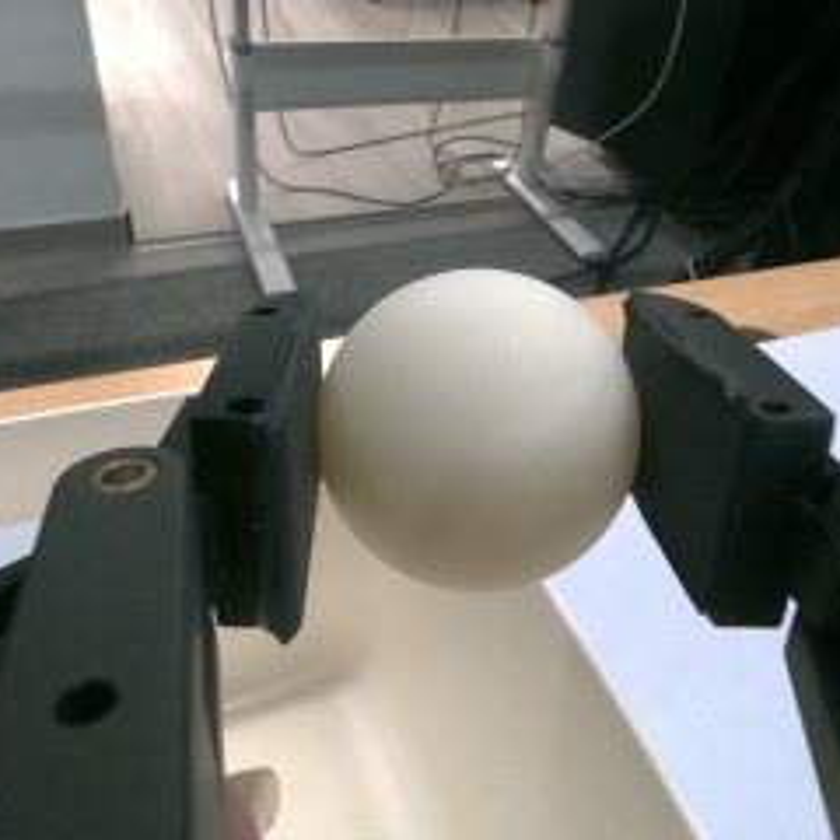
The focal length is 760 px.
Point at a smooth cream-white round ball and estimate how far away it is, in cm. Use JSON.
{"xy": [477, 432], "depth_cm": 9.8}
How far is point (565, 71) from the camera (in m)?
2.046
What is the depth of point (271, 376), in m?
0.091
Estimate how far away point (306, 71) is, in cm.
167.4
